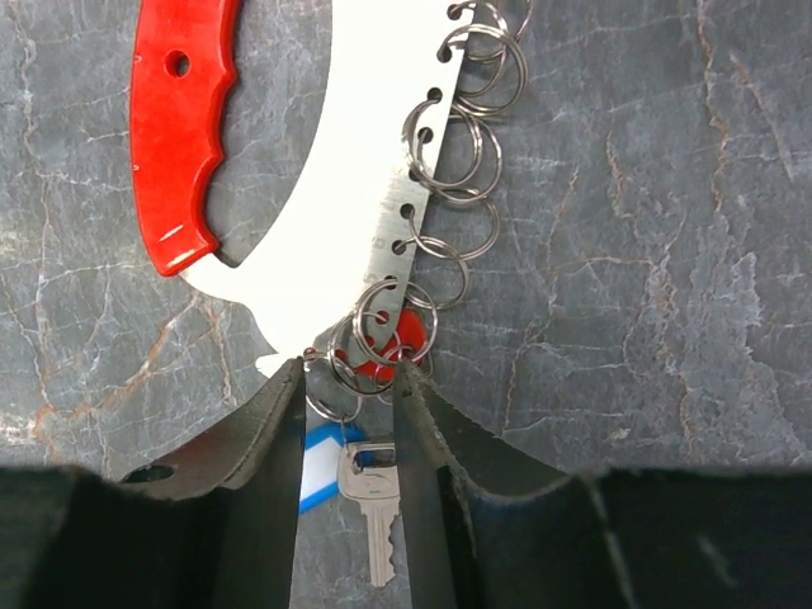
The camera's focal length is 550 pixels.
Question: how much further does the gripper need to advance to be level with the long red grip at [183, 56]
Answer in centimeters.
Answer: 6.8

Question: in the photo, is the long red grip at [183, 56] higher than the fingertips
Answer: yes

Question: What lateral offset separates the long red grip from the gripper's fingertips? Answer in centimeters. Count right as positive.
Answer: -4.6

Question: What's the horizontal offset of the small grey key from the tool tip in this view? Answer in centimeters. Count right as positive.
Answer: 0.5

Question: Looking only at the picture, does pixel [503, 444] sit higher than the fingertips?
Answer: no

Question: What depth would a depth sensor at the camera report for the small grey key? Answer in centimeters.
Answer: 17.1

